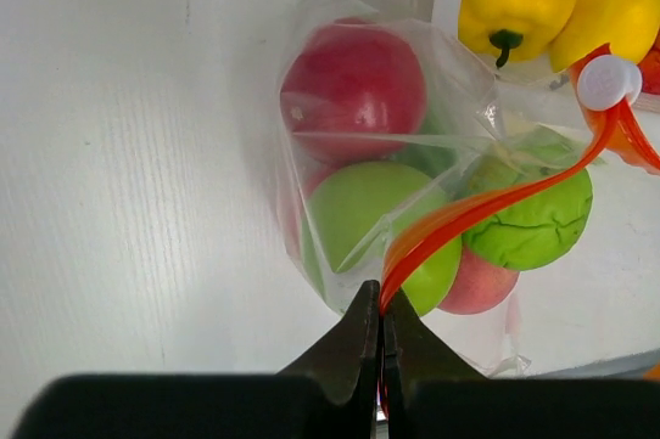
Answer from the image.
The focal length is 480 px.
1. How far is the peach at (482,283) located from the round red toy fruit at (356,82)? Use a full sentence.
A straight line from the peach at (482,283) to the round red toy fruit at (356,82) would be 13.2cm long.
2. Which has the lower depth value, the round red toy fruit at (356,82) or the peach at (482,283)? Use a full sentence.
Of the two, the round red toy fruit at (356,82) and the peach at (482,283), the one nearest the camera is the round red toy fruit.
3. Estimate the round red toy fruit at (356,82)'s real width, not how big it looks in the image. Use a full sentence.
The real-world width of the round red toy fruit at (356,82) is close to 7.3cm.
